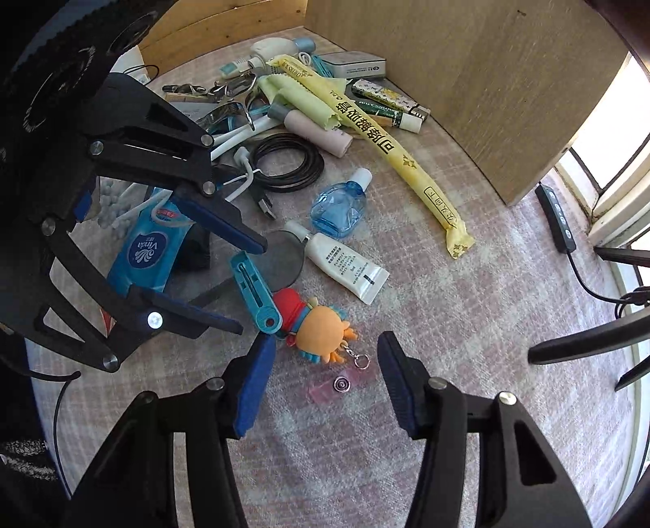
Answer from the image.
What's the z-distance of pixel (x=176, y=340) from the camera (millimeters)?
Roughly 140 mm.
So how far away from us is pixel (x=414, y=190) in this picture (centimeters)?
15.8 cm.
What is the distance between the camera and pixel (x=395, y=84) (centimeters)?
22.3 cm, roughly.
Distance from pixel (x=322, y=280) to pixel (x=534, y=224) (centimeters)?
Around 18.6 cm, point to point.
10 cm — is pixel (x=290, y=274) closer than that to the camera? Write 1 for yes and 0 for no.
0
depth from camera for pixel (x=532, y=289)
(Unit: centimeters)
Somewhere near 13.8 cm.
